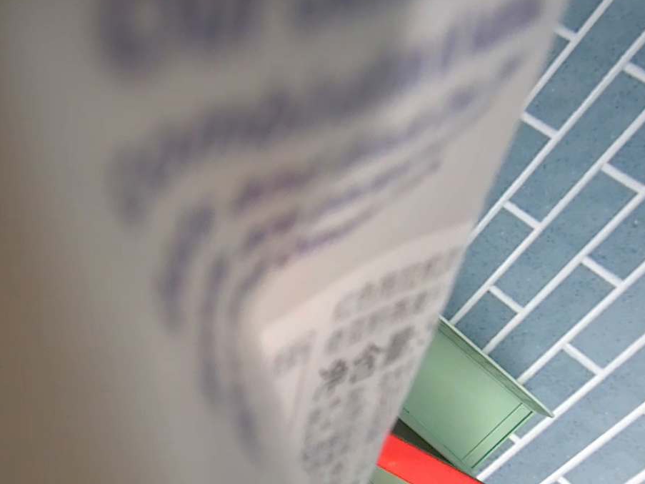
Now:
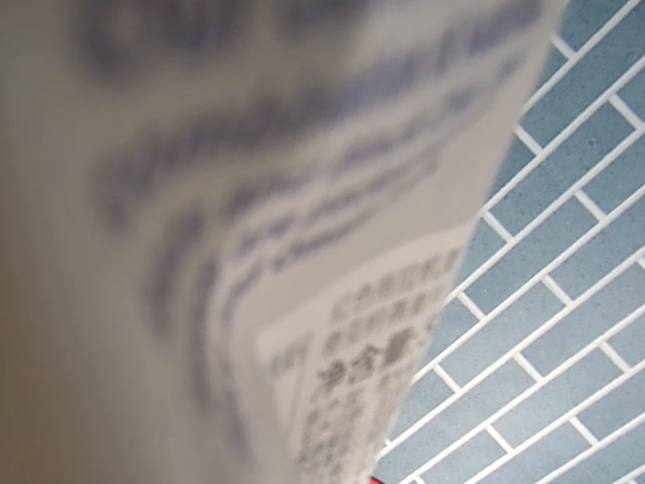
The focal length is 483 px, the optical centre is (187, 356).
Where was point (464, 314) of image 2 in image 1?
out of view
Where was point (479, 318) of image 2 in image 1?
out of view
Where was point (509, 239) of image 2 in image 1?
out of view
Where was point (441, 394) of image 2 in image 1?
out of view
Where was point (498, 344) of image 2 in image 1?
out of view
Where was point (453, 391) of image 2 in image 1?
out of view
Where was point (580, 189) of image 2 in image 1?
out of view
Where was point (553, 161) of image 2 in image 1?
out of view
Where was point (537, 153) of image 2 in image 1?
out of view
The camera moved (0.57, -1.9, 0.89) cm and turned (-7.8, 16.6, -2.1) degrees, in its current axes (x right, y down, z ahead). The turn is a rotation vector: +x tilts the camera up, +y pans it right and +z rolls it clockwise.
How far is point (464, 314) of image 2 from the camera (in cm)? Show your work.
In image 1: out of view, so can't triangulate
Depth ≈ 55.1 cm
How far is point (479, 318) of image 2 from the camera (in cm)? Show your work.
In image 1: out of view, so can't triangulate
Depth ≈ 54.7 cm
